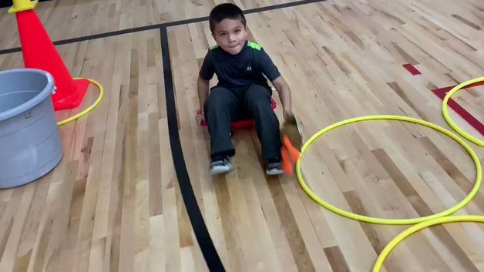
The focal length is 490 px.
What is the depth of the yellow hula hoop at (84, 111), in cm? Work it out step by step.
Opposite edges: (79, 77), (60, 126)
Real size ≈ 26.4 cm
Size in the image = √((79 - 60)² + (126 - 77)²) = 53 px
Distance from the camera = focal length × real size / size in the image = 490 × 26.4 / 53 = 244.1 cm
